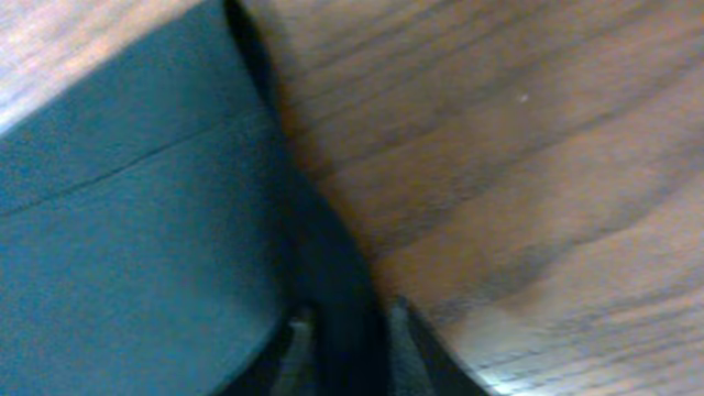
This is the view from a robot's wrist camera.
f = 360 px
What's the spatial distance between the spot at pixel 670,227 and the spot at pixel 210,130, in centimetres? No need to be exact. approximately 12 centimetres
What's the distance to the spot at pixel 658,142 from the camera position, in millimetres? approximately 83 millimetres
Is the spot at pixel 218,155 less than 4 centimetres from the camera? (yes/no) no
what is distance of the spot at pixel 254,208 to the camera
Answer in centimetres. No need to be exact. approximately 10 centimetres
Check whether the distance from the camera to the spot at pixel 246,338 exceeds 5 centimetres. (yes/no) yes
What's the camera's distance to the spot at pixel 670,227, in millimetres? approximately 85 millimetres
